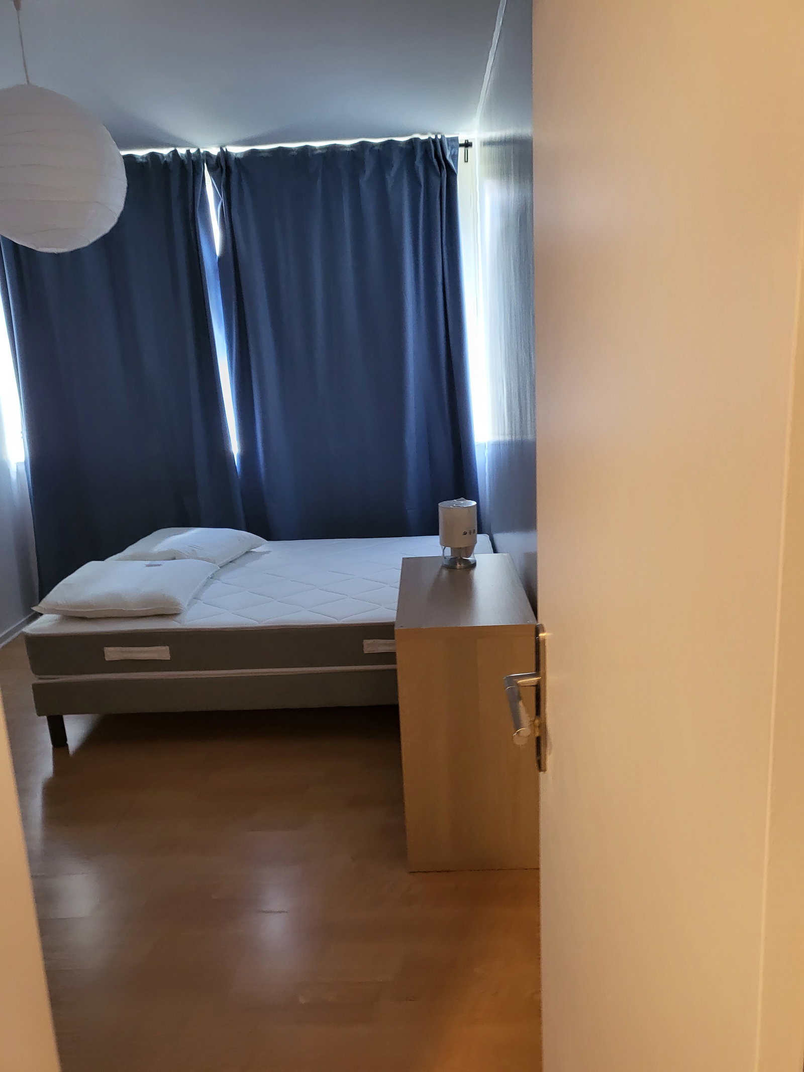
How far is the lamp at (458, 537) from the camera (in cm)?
280.2
